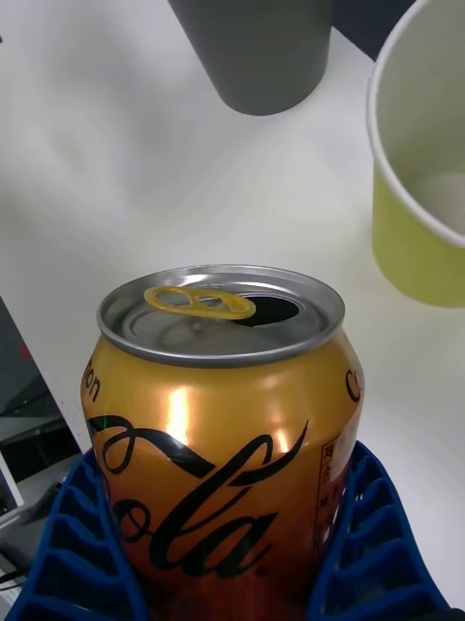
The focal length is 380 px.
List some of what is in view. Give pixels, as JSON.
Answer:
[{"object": "can", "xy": [221, 427]}]

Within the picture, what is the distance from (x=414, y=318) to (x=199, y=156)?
36.9cm

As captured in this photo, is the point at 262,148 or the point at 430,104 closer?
the point at 430,104

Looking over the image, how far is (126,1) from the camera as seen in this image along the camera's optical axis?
0.651 meters

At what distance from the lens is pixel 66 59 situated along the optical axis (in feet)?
2.161

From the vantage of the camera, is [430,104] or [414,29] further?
[430,104]

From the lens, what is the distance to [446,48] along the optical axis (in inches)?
10.52

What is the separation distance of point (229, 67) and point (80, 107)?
0.316 meters

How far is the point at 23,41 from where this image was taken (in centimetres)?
69.1

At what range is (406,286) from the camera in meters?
0.416

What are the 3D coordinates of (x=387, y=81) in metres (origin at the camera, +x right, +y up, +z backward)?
(0.106, 0.154, -0.249)

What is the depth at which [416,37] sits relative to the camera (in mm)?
246

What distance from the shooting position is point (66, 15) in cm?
67.8

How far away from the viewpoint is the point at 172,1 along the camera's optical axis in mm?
375

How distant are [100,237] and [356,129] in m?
0.392

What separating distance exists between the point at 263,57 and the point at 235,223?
19.3cm

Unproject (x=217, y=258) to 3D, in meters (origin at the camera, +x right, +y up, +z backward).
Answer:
(-0.015, 0.074, -0.517)

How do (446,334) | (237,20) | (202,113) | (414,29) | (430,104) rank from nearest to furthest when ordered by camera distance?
(414,29) < (430,104) < (237,20) < (446,334) < (202,113)
